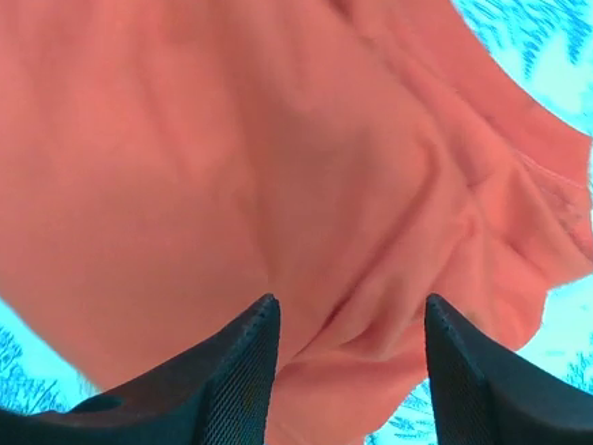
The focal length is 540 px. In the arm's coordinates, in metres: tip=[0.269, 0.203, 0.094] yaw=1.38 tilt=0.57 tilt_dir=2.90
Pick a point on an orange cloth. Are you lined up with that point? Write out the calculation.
Orange cloth: pixel (196, 109)
Going straight down, the gripper lands at: (348, 253)
Offset right in the picture ≈ -0.049 m
Offset up in the picture ≈ 0.051 m
Picture right, in the arm's axes = (cos(yaw), sin(yaw)) = (cos(1.38), sin(1.38)) = (0.190, 0.982)
Picture up, in the arm's axes = (-sin(yaw), cos(yaw)) = (-0.982, 0.190)
Move = offset right × picture right + offset up × picture up = -0.049 × (0.190, 0.982) + 0.051 × (-0.982, 0.190) = (-0.059, -0.038) m
New position = tip + move = (0.269, 0.203) + (-0.059, -0.038) = (0.210, 0.165) m
Length of the move = √((-0.059)² + (-0.038)²) = 0.070 m
Lined up (within 0.02 m)? 0.070 ≥ 0.02, so no
